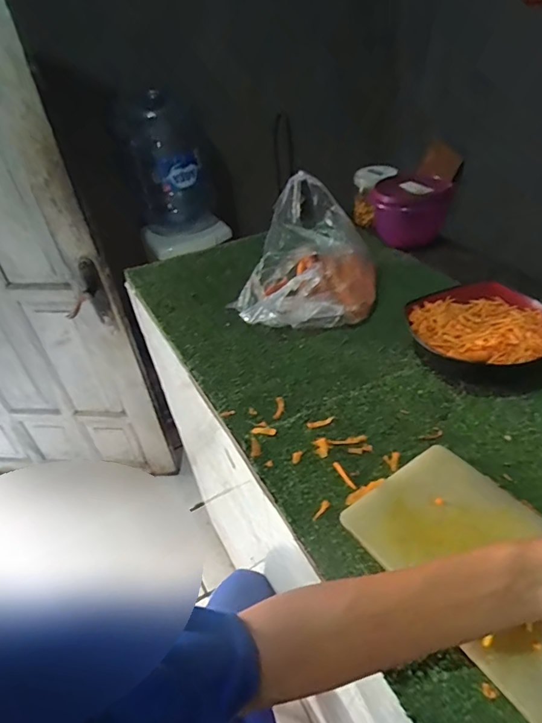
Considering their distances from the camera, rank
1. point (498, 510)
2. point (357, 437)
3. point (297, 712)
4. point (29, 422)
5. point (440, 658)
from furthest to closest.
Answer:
point (29, 422), point (297, 712), point (357, 437), point (498, 510), point (440, 658)

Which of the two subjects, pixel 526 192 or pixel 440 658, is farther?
pixel 526 192

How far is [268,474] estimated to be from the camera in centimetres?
50.3

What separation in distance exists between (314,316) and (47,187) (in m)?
0.77

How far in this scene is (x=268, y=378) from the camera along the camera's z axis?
0.64 m

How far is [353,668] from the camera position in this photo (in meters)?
0.31

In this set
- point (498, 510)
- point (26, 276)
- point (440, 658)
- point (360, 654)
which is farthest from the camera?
point (26, 276)

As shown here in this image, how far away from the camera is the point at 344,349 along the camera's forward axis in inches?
26.76

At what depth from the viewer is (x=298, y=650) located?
310mm

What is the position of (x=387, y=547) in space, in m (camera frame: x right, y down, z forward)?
(0.110, 0.176, 0.430)

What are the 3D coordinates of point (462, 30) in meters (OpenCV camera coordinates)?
(0.766, -1.328, 1.821)

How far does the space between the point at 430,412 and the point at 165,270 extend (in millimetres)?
587

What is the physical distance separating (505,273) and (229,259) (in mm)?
1169

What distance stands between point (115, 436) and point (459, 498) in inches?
58.57

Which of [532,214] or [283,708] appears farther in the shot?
[532,214]

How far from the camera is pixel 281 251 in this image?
0.80 metres

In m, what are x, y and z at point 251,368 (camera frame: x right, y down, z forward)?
(-0.028, 0.010, 0.661)

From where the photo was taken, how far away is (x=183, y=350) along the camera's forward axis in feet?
2.31

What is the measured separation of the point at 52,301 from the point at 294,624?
1271mm

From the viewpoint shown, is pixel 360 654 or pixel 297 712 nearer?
pixel 360 654

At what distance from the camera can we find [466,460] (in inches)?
19.59

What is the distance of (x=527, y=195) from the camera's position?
4.953 feet

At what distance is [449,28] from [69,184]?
1.68 metres
